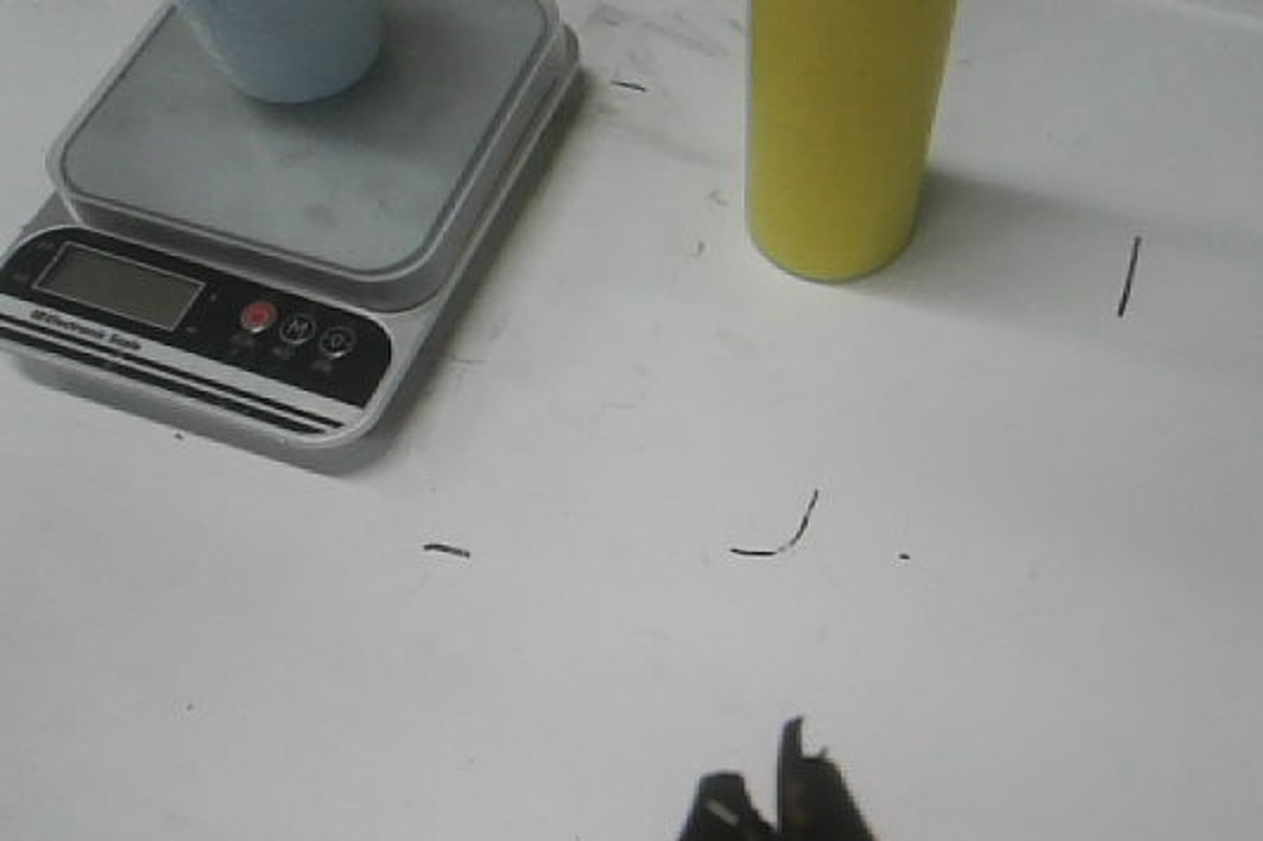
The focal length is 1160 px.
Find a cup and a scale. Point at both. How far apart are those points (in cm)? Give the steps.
Cup: pixel (287, 48), depth: about 38.4 cm
Scale: pixel (240, 261), depth: about 39.6 cm
Difference in the image plane: about 7.0 cm
Depth difference = 39.6 - 38.4 = 1.2 cm
Total distance = sqrt(difference in the image plane^2 + depth difference^2) = sqrt(7.0^2 + 1.2^2) = 7.1 cm
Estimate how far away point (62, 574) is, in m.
0.371
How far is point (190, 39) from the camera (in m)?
0.426
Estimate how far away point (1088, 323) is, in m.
0.420
